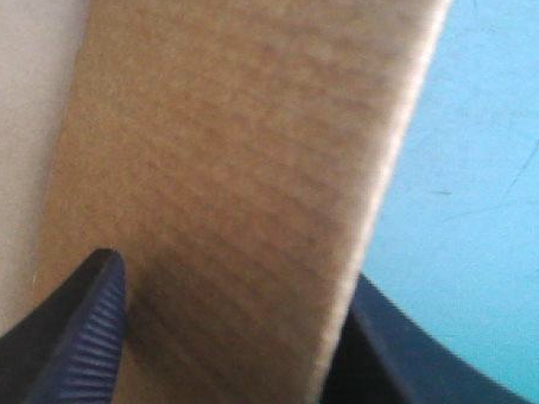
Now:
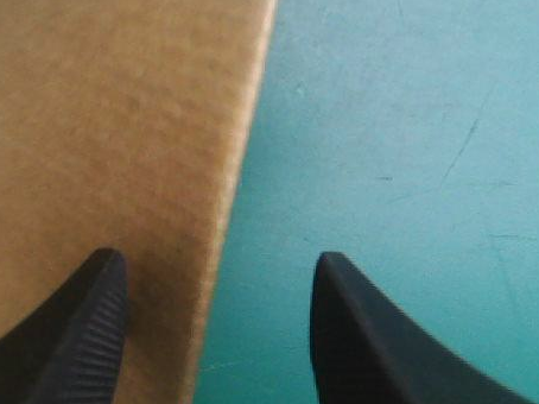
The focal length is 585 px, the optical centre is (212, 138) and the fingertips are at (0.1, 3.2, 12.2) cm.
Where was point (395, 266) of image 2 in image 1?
[447, 292]
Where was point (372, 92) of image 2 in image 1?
[437, 93]
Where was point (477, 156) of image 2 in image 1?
out of view
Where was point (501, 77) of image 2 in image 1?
out of view
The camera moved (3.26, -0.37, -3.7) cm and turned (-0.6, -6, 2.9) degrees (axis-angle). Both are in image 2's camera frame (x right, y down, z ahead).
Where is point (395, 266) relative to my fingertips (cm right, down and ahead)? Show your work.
In image 1: (447, 292)
Lens distortion: small
Without the rotation = (447, 292) rotated by (0.6, 6, -2.9) degrees = (529, 279)
Parallax in x = 529 − 395 = 134 px
Pixels from centre = 529 − 212 = 317 px
Depth = (focal length × move right − pixels from centre × move ahead) ÷ parallax = (585 × 3.26 − 317 × (-3.7)) ÷ 134 = (1907.1 − (-1172.9)) ÷ 134 = 3080 ÷ 134 = 23.0 cm
Right of the camera = (x − centre x) × depth ÷ focal length = (395 − 212) × 23.0 ÷ 585 = 7.2 cm
Down from the camera = (y − centre y) × depth ÷ focal length = (266 − 138) × 23.0 ÷ 585 = 5.0 cm
From the fingertips = (right, down, depth) − fingertips = (7.2, 5.0, 23.0) − (0.1, 3.2, 12.2) = (7.1, 1.8, 10.8) cm
Would closing now pinch that exact spot? no
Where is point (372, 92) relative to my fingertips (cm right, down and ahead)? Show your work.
In image 1: (437, 93)
Lens distortion: small
Without the rotation = (437, 93) rotated by (0.6, 6, -2.9) degrees = (508, 71)
Parallax in x = 508 − 372 = 136 px
Pixels from centre = 508 − 212 = 296 px
Depth = (focal length × move right − pixels from centre × move ahead) ÷ parallax = (585 × 3.26 − 296 × (-3.7)) ÷ 136 = (1907.1 − (-1095.2)) ÷ 136 = 3002.3 ÷ 136 = 22.1 cm
Right of the camera = (x − centre x) × depth ÷ focal length = (372 − 212) × 22.1 ÷ 585 = 6.0 cm
Down from the camera = (y − centre y) × depth ÷ focal length = (92 − 138) × 22.1 ÷ 585 = -1.7 cm
From the fingertips = (right, down, depth) − fingertips = (6.0, -1.7, 22.1) − (0.1, 3.2, 12.2) = (5.9, -4.9, 9.9) cm
Would closing now pinch that exact spot? no
